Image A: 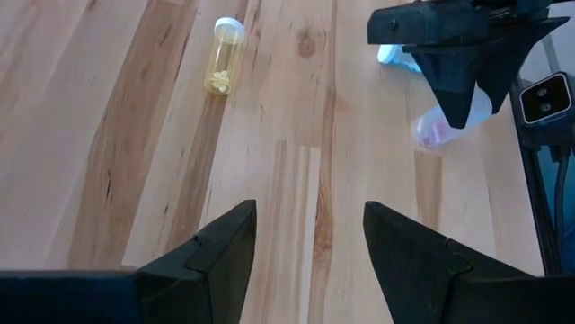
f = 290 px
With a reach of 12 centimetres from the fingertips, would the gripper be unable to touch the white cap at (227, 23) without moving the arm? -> yes
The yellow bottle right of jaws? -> no
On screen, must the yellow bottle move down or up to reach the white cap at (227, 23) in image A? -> up
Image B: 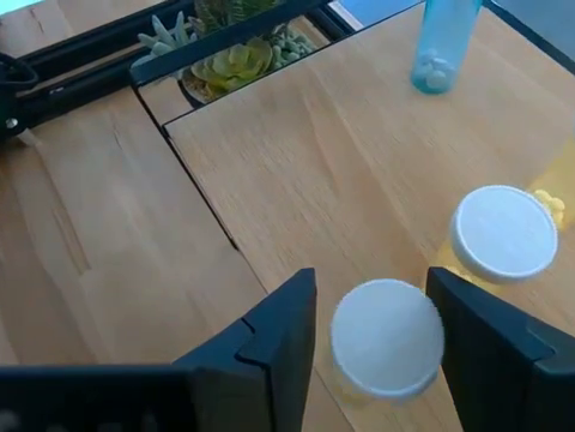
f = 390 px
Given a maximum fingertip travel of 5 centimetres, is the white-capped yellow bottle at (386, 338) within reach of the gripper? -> yes
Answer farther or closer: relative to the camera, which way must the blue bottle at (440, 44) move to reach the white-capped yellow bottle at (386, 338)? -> closer
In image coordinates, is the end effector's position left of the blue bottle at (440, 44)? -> yes
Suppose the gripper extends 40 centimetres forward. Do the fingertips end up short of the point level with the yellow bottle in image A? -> no
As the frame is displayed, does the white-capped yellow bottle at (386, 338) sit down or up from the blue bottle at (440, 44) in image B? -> down
